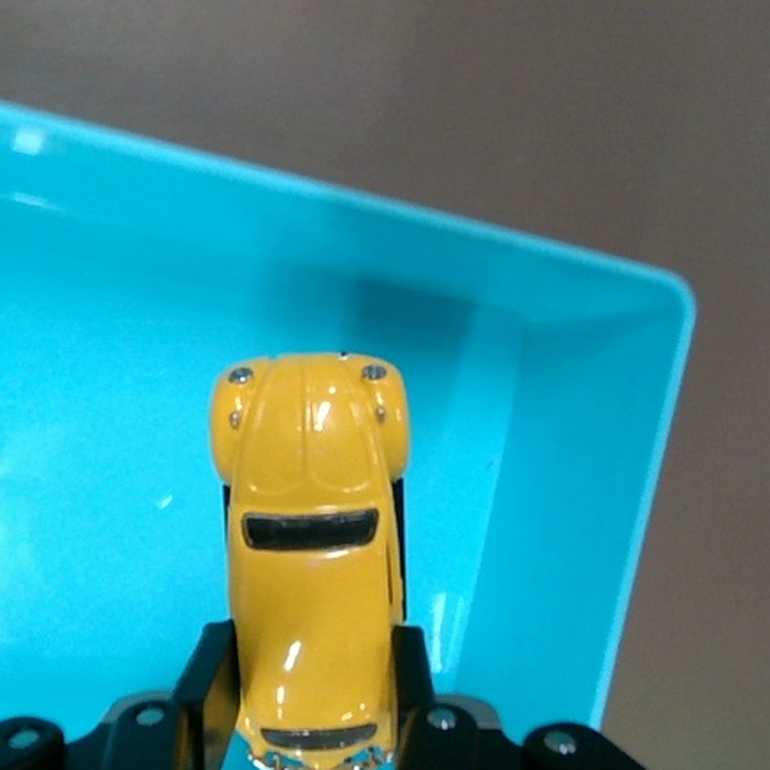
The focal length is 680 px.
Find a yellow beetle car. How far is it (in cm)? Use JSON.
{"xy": [311, 541], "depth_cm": 14.6}
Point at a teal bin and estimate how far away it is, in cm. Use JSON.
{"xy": [620, 521], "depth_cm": 24.4}
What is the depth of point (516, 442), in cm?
32.1
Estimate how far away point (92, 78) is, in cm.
26.8
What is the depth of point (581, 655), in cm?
25.0
